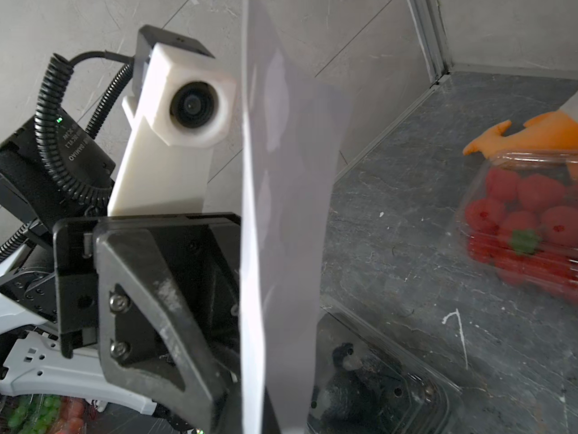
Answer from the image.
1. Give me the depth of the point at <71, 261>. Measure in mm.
128mm.
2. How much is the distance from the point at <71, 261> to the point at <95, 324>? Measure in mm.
32mm.
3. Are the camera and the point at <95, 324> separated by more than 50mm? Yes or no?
Yes.
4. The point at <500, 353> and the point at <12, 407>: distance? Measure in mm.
856mm.
